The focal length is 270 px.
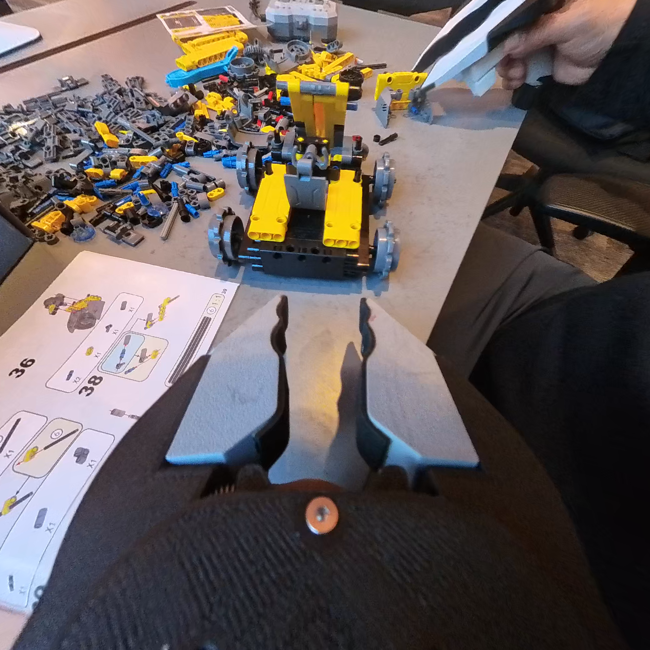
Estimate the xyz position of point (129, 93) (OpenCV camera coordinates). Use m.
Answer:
(-0.215, -0.255, 0.301)

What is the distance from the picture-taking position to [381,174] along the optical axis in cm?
21.7

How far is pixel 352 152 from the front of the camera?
21.8cm

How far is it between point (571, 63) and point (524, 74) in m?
0.04

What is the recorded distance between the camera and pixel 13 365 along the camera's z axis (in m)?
0.16

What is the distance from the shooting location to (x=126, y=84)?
32.7 centimetres

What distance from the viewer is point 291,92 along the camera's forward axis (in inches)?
7.21

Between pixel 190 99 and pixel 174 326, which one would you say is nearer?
pixel 174 326

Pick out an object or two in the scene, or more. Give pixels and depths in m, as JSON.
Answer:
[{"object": "half-built yellow vehicle", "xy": [309, 207], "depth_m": 0.180}, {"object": "open instruction booklet", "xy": [105, 351], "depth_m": 0.169}, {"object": "grey tabletop", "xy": [439, 182], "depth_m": 0.266}]

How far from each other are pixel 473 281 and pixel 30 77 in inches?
23.19

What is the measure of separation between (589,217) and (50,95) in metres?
0.62

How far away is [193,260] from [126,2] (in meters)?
0.62

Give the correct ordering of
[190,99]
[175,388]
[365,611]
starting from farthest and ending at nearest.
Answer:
[190,99]
[175,388]
[365,611]

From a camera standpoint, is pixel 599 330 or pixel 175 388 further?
pixel 599 330

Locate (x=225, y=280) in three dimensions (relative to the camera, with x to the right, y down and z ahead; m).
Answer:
(-0.073, -0.033, 0.201)

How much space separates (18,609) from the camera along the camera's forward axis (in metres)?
0.11

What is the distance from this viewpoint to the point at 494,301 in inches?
11.83

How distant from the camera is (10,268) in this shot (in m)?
0.20
